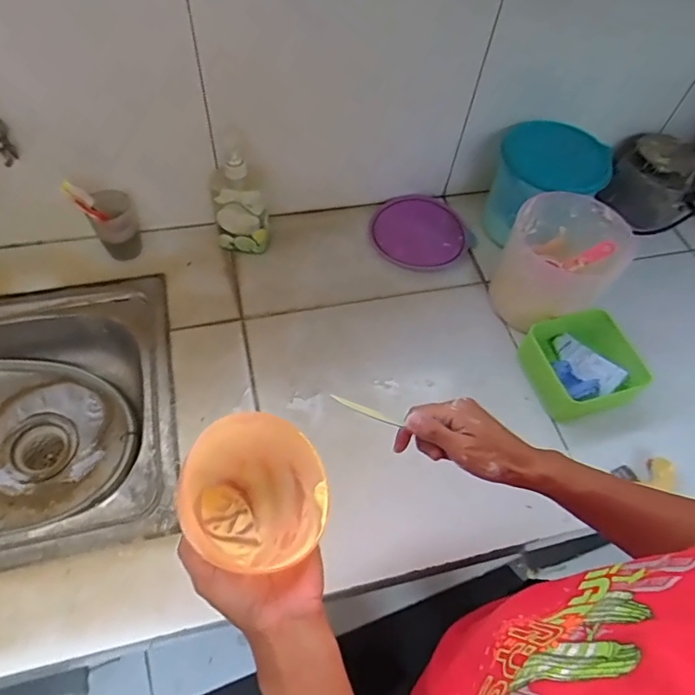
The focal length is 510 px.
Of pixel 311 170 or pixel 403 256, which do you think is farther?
pixel 311 170

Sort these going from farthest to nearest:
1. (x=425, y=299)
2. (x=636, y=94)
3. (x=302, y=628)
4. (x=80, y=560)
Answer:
(x=636, y=94), (x=425, y=299), (x=80, y=560), (x=302, y=628)

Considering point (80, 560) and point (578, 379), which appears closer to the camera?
point (80, 560)

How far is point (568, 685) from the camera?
25.9cm

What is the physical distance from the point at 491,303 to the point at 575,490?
1.377ft

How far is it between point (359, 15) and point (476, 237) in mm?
382

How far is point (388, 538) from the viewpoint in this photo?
2.291 feet

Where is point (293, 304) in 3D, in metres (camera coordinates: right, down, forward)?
(-0.084, -0.066, 0.786)

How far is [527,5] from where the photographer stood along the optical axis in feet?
2.346

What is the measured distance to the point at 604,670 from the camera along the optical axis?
0.251 metres

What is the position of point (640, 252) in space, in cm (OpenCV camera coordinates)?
(50.9, -16.5, 88.9)

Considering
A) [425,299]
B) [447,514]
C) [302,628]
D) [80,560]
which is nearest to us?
[302,628]

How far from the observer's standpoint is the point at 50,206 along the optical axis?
770 mm

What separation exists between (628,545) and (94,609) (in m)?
0.536

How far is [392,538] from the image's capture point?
69.9 cm

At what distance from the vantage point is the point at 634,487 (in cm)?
46.4

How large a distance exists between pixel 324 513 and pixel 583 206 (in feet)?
1.961

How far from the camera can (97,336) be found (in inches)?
32.37

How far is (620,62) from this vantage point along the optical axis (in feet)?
2.798

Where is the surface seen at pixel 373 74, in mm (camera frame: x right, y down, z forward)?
(43, -446, 835)

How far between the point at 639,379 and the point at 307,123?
70.2cm

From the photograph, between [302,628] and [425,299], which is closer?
[302,628]

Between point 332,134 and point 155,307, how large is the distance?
46.9 centimetres
